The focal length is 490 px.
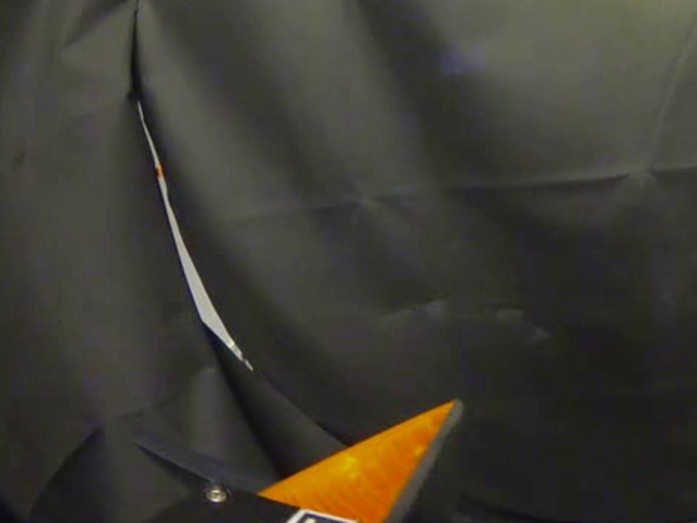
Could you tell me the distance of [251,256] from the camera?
62.9cm

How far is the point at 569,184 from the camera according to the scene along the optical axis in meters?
0.492

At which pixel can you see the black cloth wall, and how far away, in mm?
[611, 195], 478 mm

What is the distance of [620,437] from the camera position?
0.622 meters

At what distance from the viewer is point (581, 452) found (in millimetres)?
658

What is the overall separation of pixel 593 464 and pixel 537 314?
1.135 feet

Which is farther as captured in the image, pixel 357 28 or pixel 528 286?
pixel 528 286

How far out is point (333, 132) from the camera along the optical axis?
551mm

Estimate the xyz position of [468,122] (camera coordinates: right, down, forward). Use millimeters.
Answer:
(125, -174, 503)

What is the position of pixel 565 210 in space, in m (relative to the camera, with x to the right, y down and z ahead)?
(0.243, -0.066, 0.506)

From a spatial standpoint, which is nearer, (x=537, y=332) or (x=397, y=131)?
(x=397, y=131)

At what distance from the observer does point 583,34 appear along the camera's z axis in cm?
41.9

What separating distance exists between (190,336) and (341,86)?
0.394 meters

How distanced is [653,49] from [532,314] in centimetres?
39.8

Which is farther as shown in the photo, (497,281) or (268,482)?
(268,482)

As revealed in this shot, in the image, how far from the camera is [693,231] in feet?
1.497

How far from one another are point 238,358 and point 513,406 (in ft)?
1.306

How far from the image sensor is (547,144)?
0.482 metres
